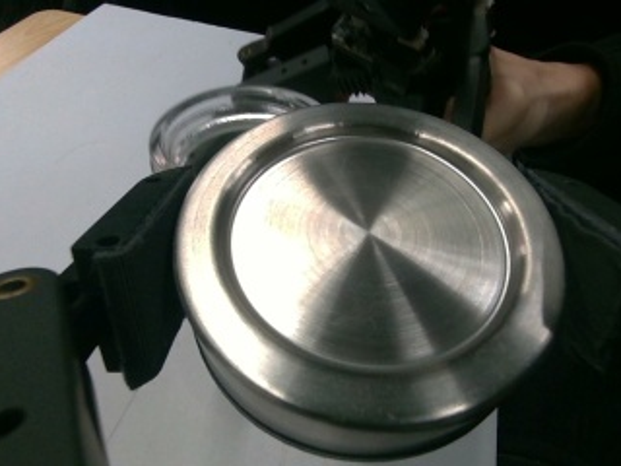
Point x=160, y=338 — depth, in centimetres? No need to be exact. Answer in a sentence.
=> The z-distance from the camera to point x=160, y=338 is 9 centimetres.
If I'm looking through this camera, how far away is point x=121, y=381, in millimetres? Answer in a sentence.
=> Relative to the camera, point x=121, y=381 sits at a depth of 249 millimetres.
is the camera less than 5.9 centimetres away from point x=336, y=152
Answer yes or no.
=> No
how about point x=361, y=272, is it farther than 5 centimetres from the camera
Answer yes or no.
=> Yes
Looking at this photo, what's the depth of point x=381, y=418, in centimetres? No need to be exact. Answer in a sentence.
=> Point x=381, y=418 appears at a camera distance of 6 centimetres.
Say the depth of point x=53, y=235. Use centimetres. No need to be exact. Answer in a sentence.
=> From the viewpoint of this photo, point x=53, y=235 is 32 centimetres away.
